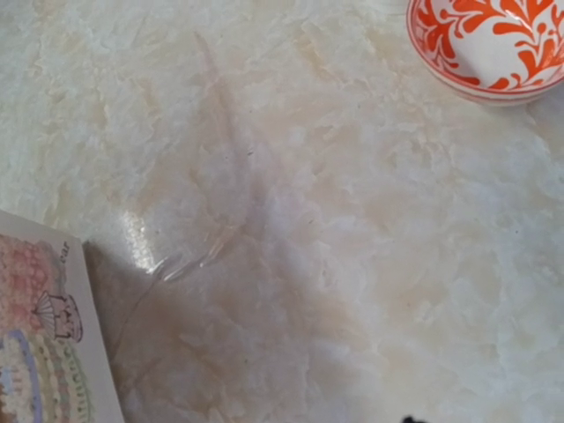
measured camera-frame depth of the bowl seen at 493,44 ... 29.2 cm.
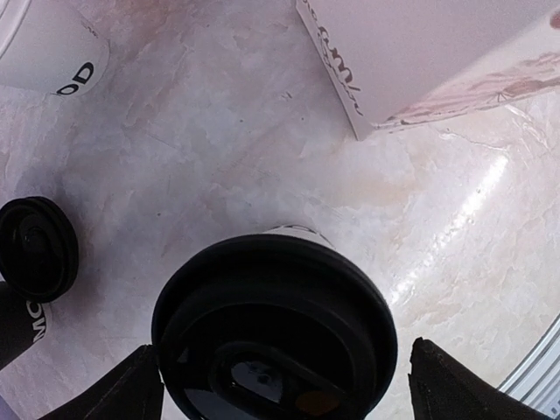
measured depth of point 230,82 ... 20.5 cm.
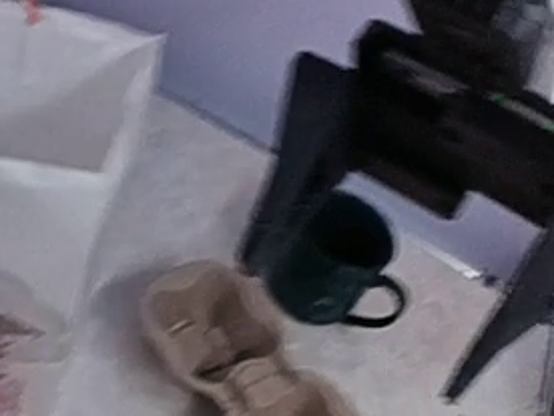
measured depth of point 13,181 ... 25.3 cm.
